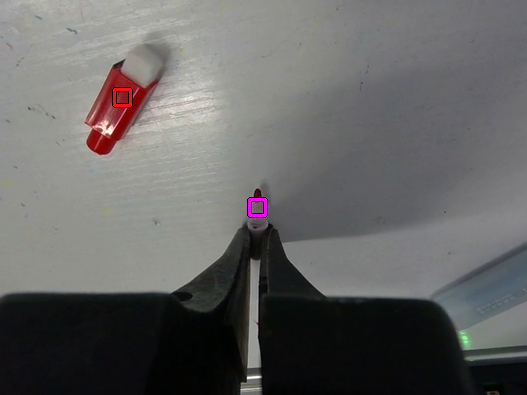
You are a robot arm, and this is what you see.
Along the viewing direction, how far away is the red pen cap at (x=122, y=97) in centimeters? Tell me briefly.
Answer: Roughly 10.0 centimeters.
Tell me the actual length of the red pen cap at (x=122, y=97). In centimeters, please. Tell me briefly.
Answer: About 4.1 centimeters.
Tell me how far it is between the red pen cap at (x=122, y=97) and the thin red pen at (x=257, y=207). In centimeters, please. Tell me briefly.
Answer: Close to 6.6 centimeters.
